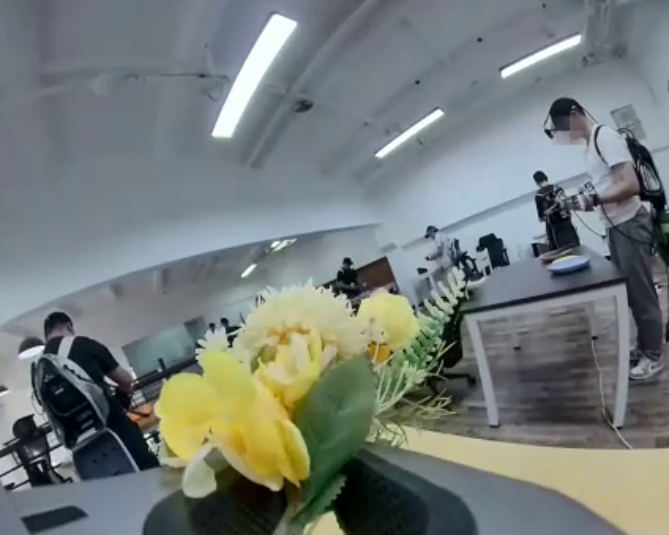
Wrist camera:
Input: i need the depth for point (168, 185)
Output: 2.92 metres.
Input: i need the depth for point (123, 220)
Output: 2.41 metres.
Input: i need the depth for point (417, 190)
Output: 5.41 metres.
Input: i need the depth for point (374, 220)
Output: 5.92 metres.
